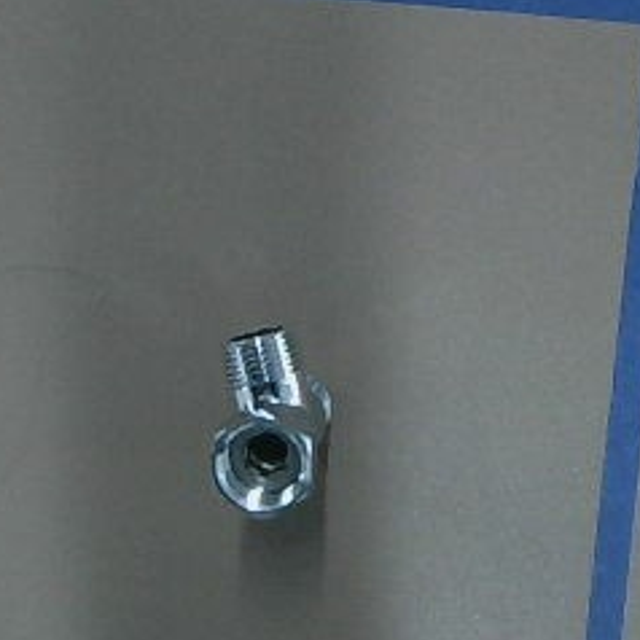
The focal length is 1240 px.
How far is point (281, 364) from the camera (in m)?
0.320
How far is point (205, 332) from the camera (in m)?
0.357
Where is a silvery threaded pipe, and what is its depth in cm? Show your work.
Position in the image: (270, 455)
Opposite edges: (259, 518), (285, 334)
Size in pixels = sqrt((285 - 259)**2 + (518 - 334)**2) = 186 px
Real size ~ 4.7 cm
Depth = focal length * real size / size in pixels = 1240 * 4.7 / 186 = 31.3 cm
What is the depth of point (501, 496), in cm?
35.3
